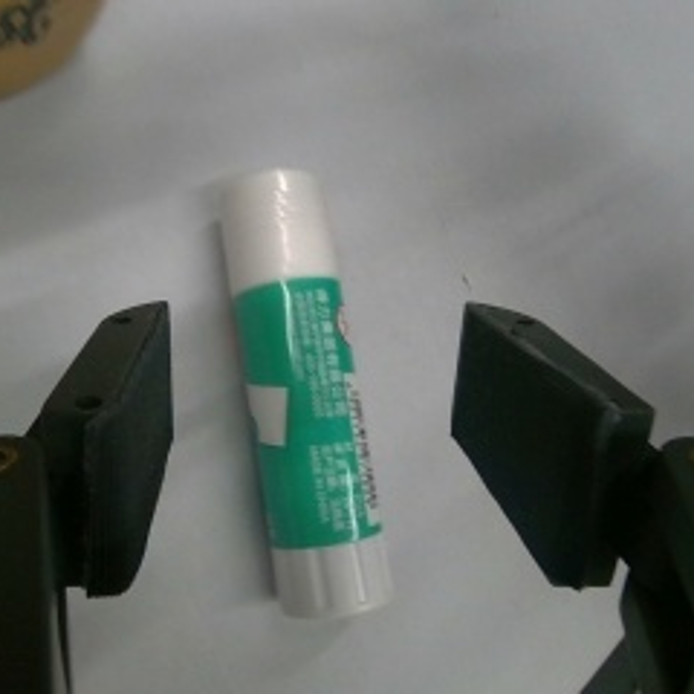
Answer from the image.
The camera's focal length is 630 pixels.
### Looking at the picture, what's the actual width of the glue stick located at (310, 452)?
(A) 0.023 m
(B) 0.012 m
(A) 0.023 m

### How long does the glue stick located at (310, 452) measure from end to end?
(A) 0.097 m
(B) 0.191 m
(A) 0.097 m

